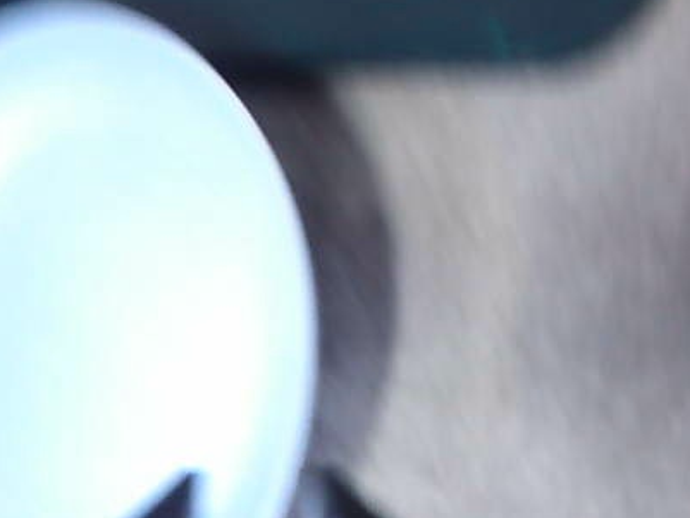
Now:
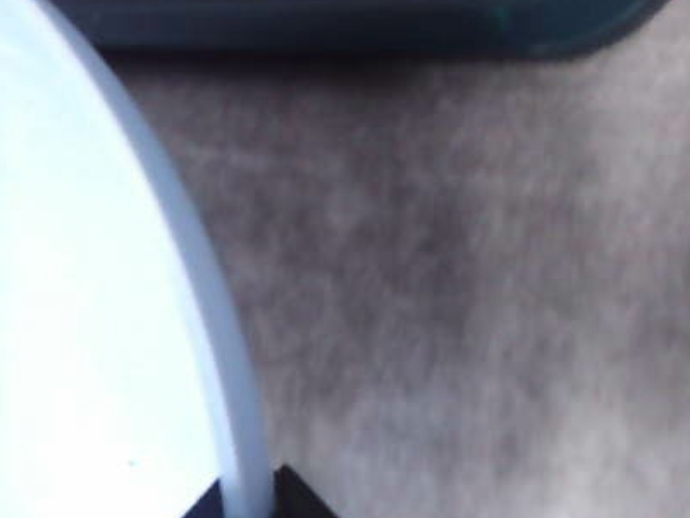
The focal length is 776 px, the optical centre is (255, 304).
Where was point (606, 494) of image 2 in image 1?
[581, 434]
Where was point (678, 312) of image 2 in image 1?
[644, 273]
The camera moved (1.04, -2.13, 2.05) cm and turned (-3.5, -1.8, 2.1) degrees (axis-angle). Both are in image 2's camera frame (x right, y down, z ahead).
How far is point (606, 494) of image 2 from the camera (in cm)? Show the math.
Match in image 1: (581, 434)
Lens distortion: small
With the camera's turn undone = (581, 434) rotated by (3.5, 1.8, -2.1) degrees = (611, 375)
Parallax in y = 375 − 494 = -119 px
Pixels from centre = 375 − 304 = 71 px
Depth = (focal length × move down − pixels from centre × move ahead) ÷ parallax = (776 × (-2.13) − 71 × 2.05) ÷ (-119) = (-1652.88 − 145.55) ÷ (-119) = -1798.43 ÷ (-119) = 15.1 cm
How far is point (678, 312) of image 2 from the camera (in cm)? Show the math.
Match in image 1: (644, 273)
Lens distortion: small
With the camera's turn undone = (644, 273) rotated by (3.5, 1.8, -2.1) degrees = (675, 209)
Parallax in y = 209 − 312 = -103 px
Pixels from centre = 209 − 304 = -95 px
Depth = (focal length × move down − pixels from centre × move ahead) ÷ parallax = (776 × (-2.13) − (-95) × 2.05) ÷ (-103) = (-1652.88 − (-194.75)) ÷ (-103) = -1458.13 ÷ (-103) = 14.2 cm
